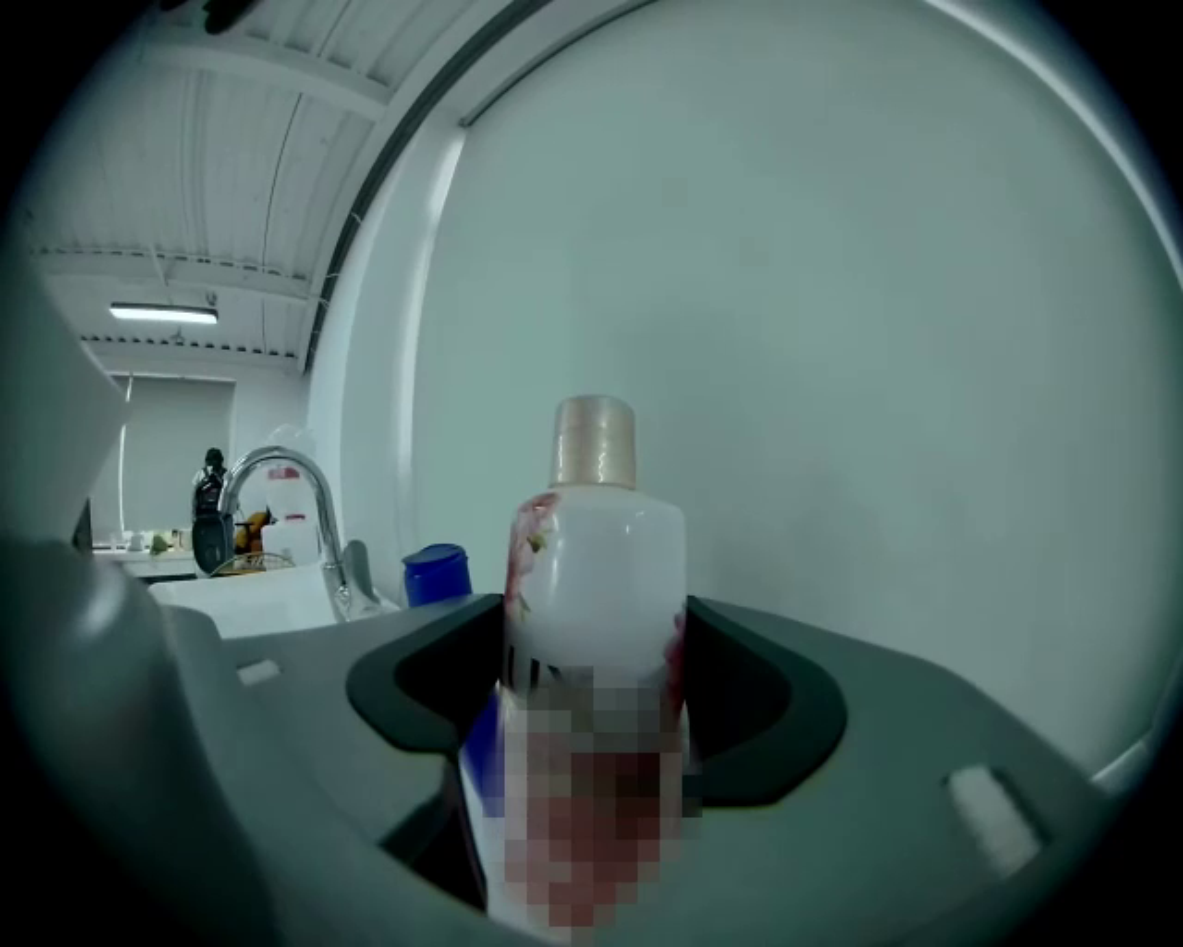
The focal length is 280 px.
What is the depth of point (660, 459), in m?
0.26
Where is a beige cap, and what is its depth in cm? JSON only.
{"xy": [594, 426], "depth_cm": 8.8}
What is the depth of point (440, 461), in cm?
49.1
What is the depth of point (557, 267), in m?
0.34
